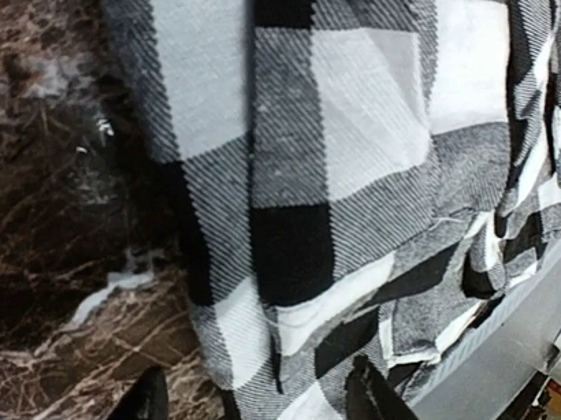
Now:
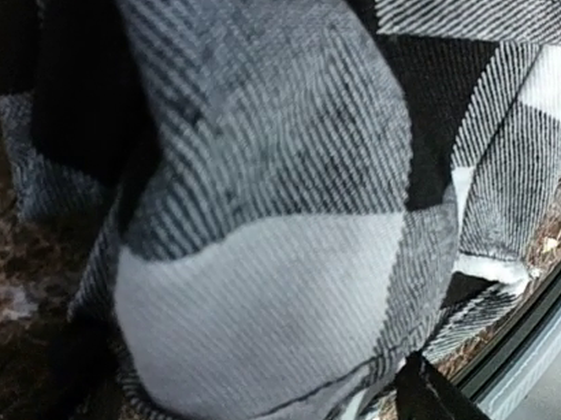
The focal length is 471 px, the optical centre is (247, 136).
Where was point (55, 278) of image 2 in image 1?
[89, 55]
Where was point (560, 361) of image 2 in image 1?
[535, 299]
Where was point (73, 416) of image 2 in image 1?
on the gripper
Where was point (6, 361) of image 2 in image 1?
[24, 146]
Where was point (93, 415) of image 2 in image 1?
on the gripper
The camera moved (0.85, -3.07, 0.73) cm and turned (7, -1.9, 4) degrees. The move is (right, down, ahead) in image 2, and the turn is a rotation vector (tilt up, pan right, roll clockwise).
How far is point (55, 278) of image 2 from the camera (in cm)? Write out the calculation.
In image 1: (89, 55)
Lens distortion: too large to triangulate
Depth by eye ~ 8.4 cm
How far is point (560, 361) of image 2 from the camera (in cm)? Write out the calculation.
In image 1: (535, 299)
Lens distortion: too large to triangulate
Depth by eye ~ 34.0 cm
